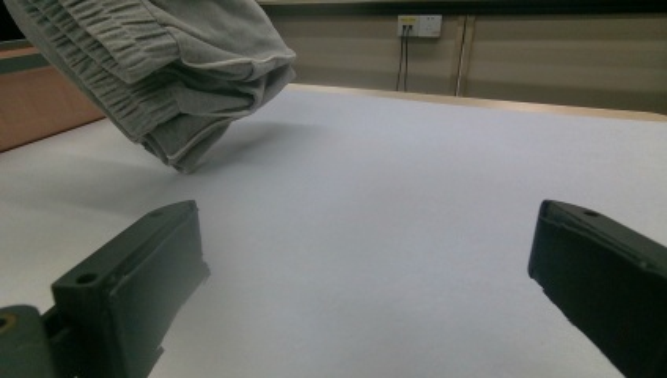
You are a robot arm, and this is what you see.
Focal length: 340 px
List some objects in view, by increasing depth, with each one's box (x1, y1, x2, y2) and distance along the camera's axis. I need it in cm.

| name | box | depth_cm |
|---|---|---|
| brown cardboard box | [0, 66, 104, 151] | 37.1 |
| white wall socket | [396, 14, 442, 38] | 135.4 |

